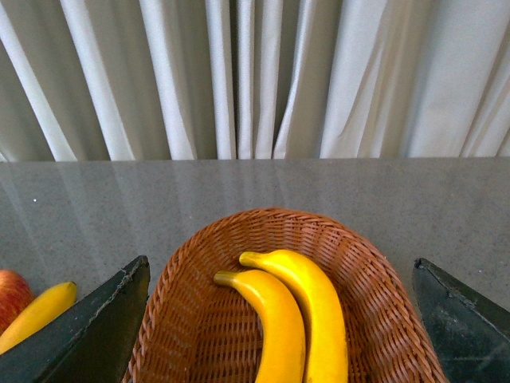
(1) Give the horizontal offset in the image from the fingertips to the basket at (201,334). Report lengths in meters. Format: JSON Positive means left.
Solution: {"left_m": 0.063}
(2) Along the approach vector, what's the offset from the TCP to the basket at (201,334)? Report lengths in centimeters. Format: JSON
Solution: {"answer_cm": 13.2}
